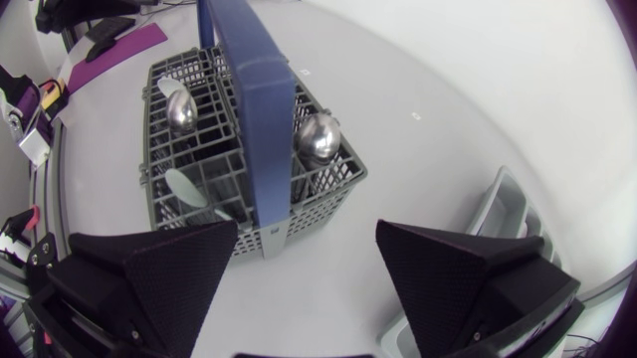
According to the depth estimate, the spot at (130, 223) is 8.3 inches from the camera.
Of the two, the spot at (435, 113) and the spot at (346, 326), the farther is the spot at (435, 113).
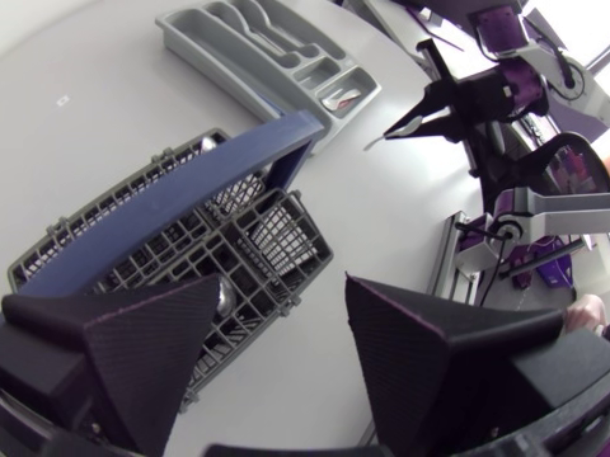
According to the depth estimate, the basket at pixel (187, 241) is 7.5 inches from the camera.
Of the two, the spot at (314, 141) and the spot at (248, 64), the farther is the spot at (248, 64).
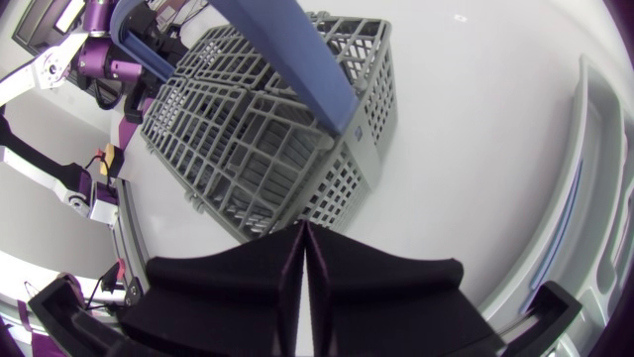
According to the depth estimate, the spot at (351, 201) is 6.4 inches from the camera.
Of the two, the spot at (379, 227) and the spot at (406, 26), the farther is the spot at (406, 26).
